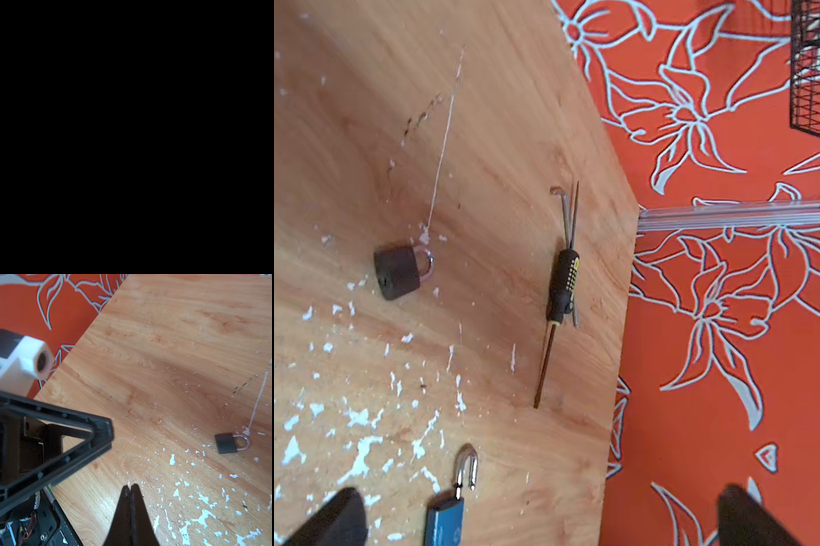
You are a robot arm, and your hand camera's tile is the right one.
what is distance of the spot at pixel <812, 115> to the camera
0.624 m from the camera.
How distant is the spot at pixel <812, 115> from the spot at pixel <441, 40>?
That's roughly 0.573 m.
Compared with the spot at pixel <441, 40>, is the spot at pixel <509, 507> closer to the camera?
no
